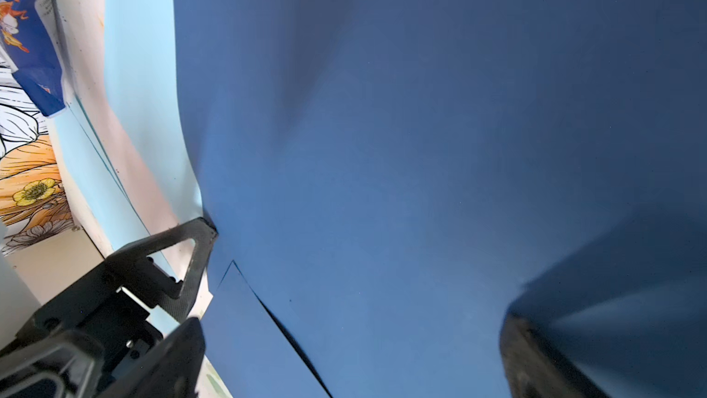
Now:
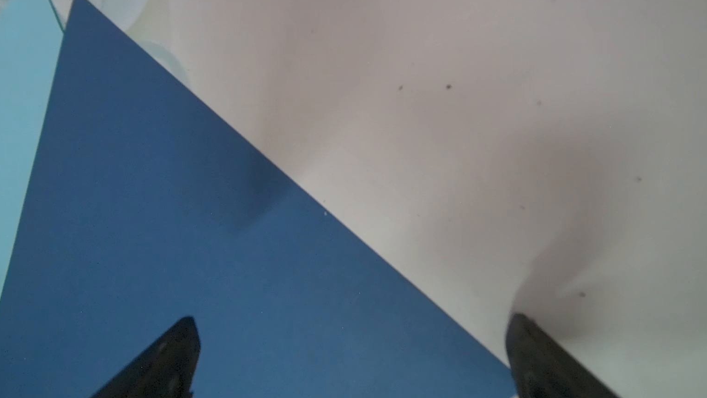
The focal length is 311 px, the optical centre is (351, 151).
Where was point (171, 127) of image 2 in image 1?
out of view
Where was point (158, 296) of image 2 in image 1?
[289, 109]
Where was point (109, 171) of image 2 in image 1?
out of view
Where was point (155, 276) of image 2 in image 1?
[282, 82]
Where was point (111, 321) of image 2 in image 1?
[252, 162]
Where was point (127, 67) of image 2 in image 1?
out of view
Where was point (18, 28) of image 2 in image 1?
out of view
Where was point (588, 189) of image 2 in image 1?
out of view
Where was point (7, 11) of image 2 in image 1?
out of view
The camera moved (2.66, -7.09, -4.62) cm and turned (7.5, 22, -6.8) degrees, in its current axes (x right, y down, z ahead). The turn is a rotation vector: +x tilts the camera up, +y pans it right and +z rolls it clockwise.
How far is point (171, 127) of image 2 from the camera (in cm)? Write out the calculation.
Same point in image 1: out of view, so can't triangulate
Depth ~ 12.8 cm
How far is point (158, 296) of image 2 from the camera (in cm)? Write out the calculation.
Same point in image 1: (289, 109)
Lens distortion: small, but non-square pixels can throw off triangulation
Depth ~ 15.0 cm
